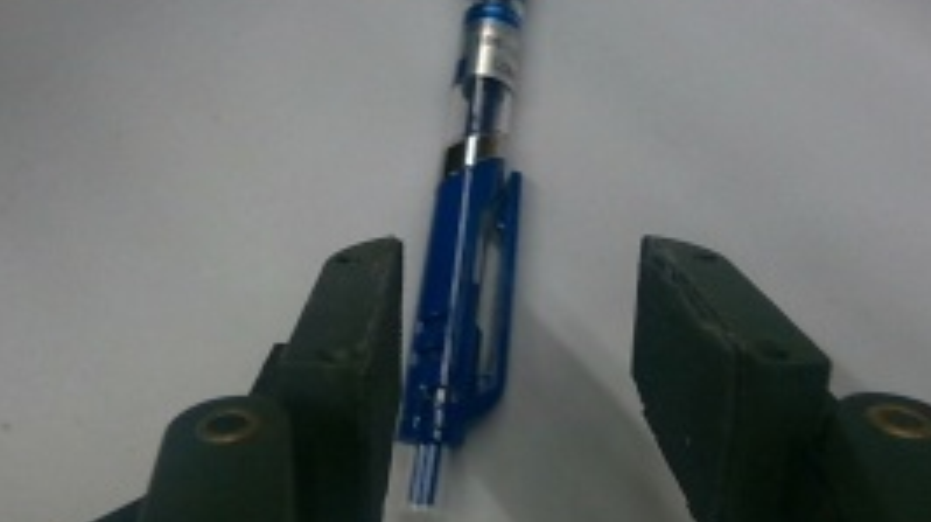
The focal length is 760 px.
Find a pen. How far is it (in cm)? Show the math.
Position in the image: (467, 264)
Edges: (441, 167), (521, 177)
Span in the image = √((521 − 441)² + (177 − 167)²) = 81 px
Actual span ≈ 1.4 cm
Distance from the camera = focal length × actual span / span in the image = 760 × 1.4 / 81 = 13.1 cm
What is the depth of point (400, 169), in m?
0.143
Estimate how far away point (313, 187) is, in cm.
14.5
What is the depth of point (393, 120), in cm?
14.7
